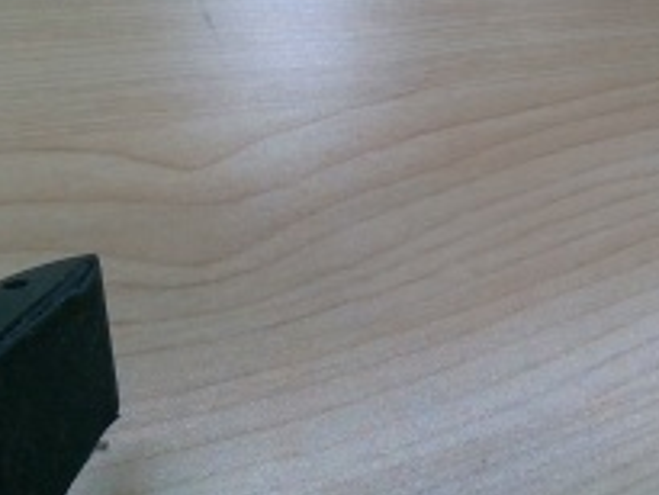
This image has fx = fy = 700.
(1) How far back from the lens is the table at column 429, row 207 in centimetres? If it isn't there, say "None".
Solution: 15.1 cm
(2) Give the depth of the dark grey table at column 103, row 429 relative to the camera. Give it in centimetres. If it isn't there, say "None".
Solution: None
(3) From the spot at pixel column 126, row 65, how far is the spot at pixel column 503, row 258 in centimetres?
Solution: 9.7 cm
